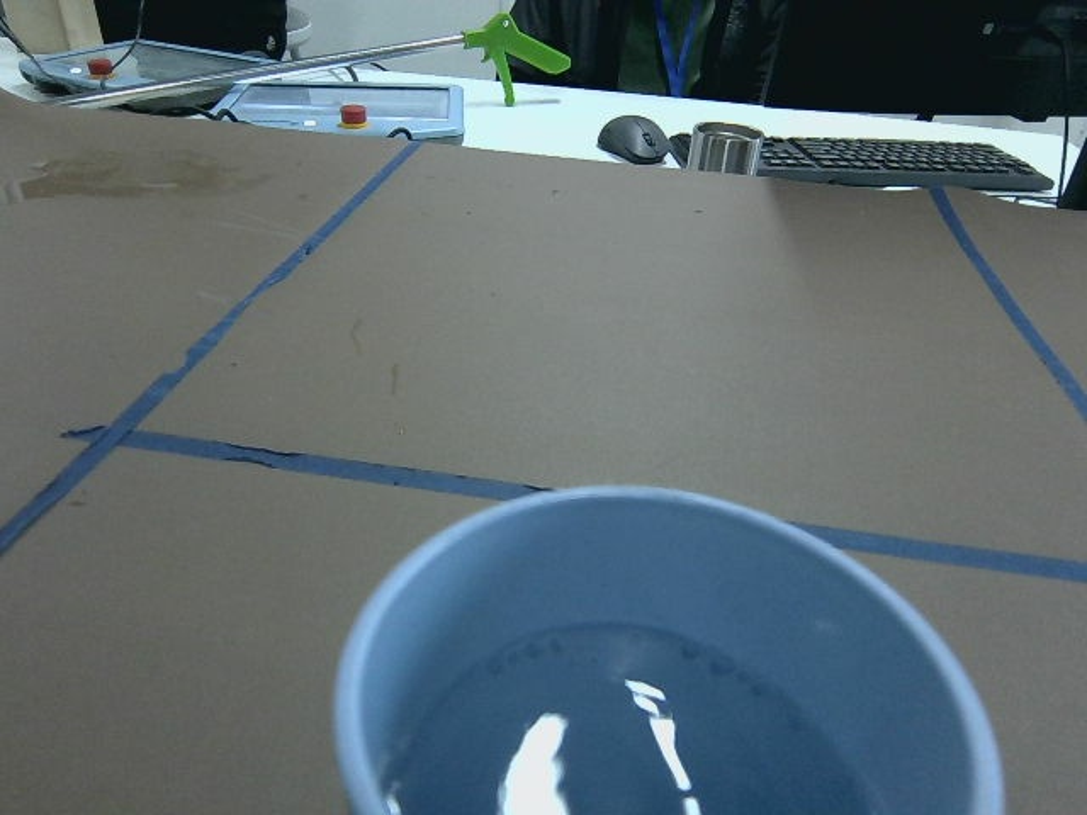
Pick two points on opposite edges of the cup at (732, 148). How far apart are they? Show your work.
Real size ≈ 5.7 cm
Opposite edges: (689, 143), (760, 152)
Size in pixels = √((760 − 689)² + (152 − 143)²) = 72 px
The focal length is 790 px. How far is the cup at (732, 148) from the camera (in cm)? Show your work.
Depth = focal length × real size / size in pixels = 790 × 5.7 / 72 = 62.5 cm
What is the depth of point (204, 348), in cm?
35.7
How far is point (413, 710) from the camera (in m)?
0.187
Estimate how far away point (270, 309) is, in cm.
39.0
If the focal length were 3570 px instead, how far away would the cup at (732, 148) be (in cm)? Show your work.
Depth = focal length × real size / size in pixels = 3570 × 5.7 / 72 = 282.6 cm
